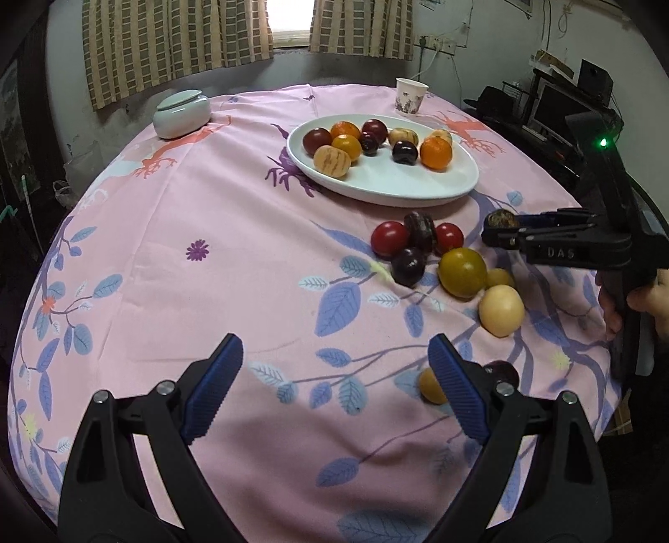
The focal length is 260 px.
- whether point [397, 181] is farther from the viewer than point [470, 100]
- no
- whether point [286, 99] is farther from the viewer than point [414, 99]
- yes
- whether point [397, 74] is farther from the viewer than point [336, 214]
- yes
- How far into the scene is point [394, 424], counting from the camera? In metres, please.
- The depth is 0.130 meters.
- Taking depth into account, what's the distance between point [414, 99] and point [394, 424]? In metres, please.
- Best guess: 0.571 meters.
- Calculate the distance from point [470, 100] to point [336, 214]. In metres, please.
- That's roughly 1.370 meters.
